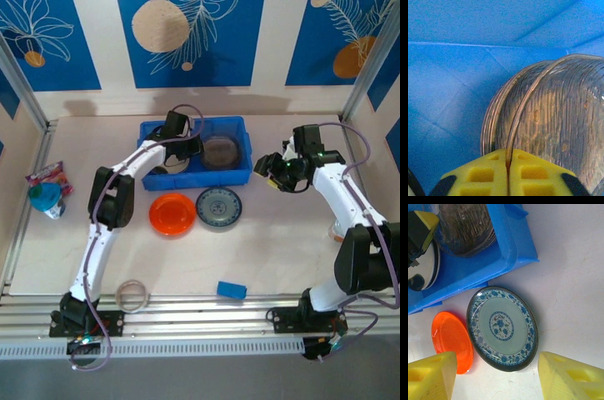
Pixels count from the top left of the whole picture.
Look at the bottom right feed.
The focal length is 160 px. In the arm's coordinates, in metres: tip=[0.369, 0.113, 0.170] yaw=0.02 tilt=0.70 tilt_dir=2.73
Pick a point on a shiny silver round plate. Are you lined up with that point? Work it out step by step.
Shiny silver round plate: at (423, 265)
Going straight down, the gripper lands at: (567, 309)
Offset right in the image ≈ -0.312 m
Offset up in the image ≈ 0.062 m
Image right, in the arm's axes = (cos(yaw), sin(yaw)) = (cos(0.02), sin(0.02)) = (1.000, 0.020)
Image up, in the arm's axes = (-sin(yaw), cos(yaw)) = (-0.020, 1.000)
Move = offset right × image right + offset up × image up = -0.312 × (1.000, 0.020) + 0.062 × (-0.020, 1.000) = (-0.313, 0.056) m
New position = tip + move = (0.369, 0.113) + (-0.313, 0.056) = (0.056, 0.169) m
Length of the move = √((-0.313)² + 0.056²) = 0.318 m
Lined up (within 0.02 m)? 0.318 ≥ 0.02, so no
